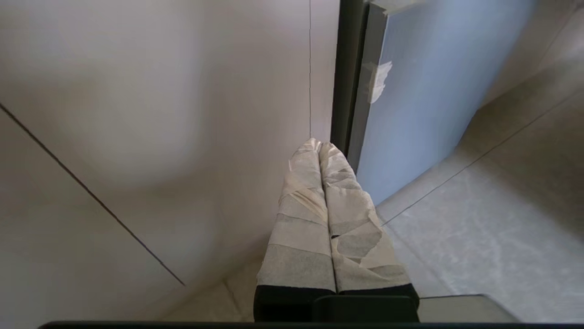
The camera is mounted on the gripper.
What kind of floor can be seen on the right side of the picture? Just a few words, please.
Grey floor with thin seams
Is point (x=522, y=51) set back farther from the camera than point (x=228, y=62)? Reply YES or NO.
YES
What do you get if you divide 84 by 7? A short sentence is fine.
Dividing 84 by 7 gives 12.
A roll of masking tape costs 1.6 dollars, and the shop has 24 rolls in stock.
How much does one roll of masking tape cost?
One roll of masking tape costs 1.6 dollars.
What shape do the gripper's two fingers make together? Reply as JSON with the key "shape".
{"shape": "tapered, narrowing to a tip"}
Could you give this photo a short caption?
Taped gripper beside pale panels
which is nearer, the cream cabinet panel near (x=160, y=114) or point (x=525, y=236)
cream cabinet panel near (x=160, y=114)
